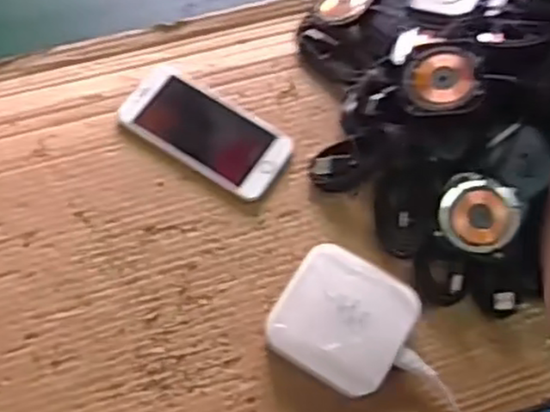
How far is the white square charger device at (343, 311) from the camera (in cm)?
49.2
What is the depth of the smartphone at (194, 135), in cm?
55.6
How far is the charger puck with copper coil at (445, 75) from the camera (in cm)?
51.6
